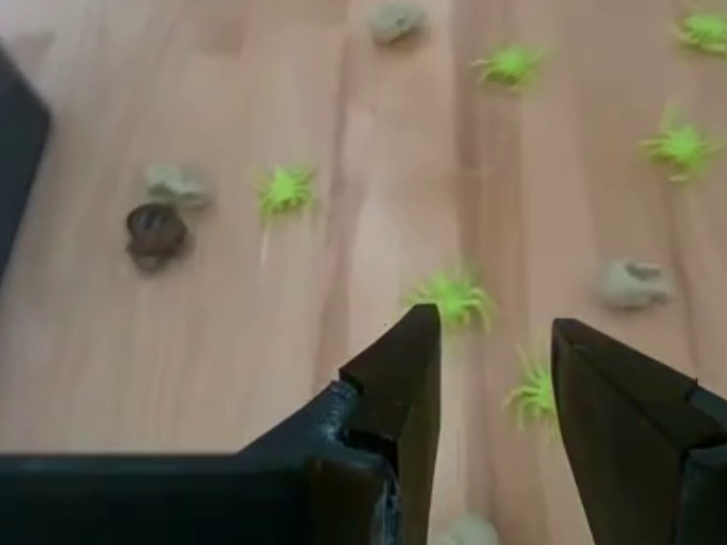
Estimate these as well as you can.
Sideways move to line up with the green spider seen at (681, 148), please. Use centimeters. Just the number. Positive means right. +7.8
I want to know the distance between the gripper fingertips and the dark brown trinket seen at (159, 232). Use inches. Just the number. 5.7
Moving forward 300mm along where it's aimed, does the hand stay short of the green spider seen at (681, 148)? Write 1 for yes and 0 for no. 0
